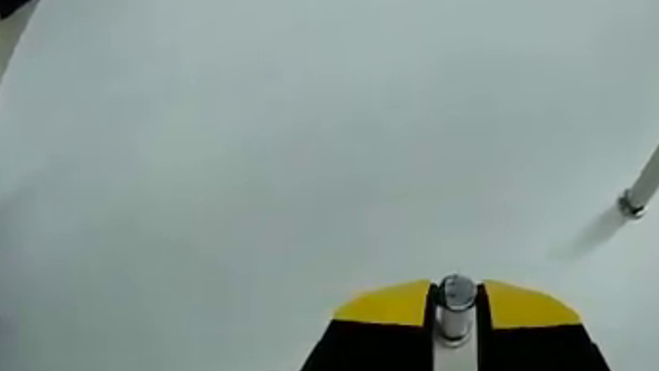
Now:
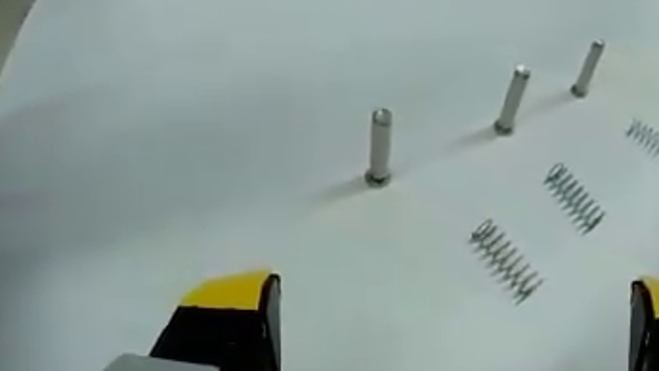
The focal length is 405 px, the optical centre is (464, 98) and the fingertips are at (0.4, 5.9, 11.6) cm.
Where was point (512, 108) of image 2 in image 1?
[654, 181]
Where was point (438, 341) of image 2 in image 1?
out of view
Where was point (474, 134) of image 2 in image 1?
[597, 222]
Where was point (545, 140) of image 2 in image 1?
out of view
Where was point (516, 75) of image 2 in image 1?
out of view
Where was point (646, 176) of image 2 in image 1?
out of view
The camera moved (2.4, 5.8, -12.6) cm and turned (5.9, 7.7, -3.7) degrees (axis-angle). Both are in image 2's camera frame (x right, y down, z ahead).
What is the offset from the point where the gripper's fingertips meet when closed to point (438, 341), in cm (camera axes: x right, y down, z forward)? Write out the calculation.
In image 1: out of view, so can't triangulate
Estimated depth ≈ 18.5 cm
Right of the camera ≈ -1.4 cm
Down from the camera ≈ 12.7 cm
From the fingertips = (right, down, depth) - fingertips = (-1.4, 12.7, 18.5) - (0.4, 5.9, 11.6) = (-1.8, 6.8, 6.9) cm
If I closed now, would that point be between the fingertips? no
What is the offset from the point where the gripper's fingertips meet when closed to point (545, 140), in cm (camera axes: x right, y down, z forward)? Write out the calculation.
In image 1: out of view, so can't triangulate
Estimated depth ≈ 32.3 cm
Right of the camera = (x - centre x) * depth / focal length = (545 - 464) * 32.3 / 405 = 6.5 cm
Down from the camera = (y - centre y) * depth / focal length = (140 - 98) * 32.3 / 405 = 3.3 cm
From the fingertips = (right, down, depth) - fingertips = (6.5, 3.3, 32.3) - (0.4, 5.9, 11.6) = (6.1, -2.6, 20.7) cm
If I closed now, would that point be between the fingertips? no
